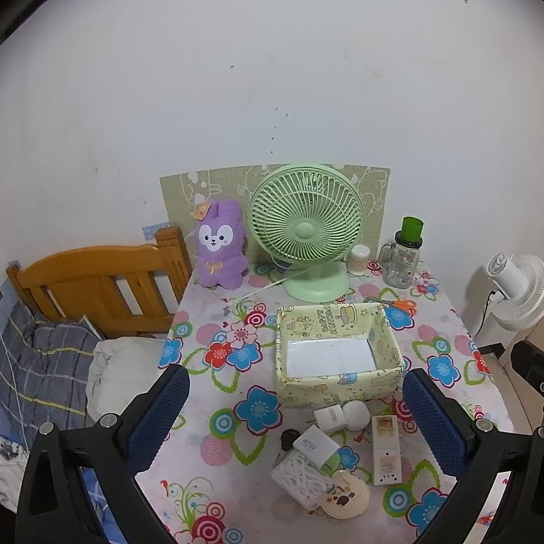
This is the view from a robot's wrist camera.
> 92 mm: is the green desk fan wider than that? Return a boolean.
True
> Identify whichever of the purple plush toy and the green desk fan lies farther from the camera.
The purple plush toy
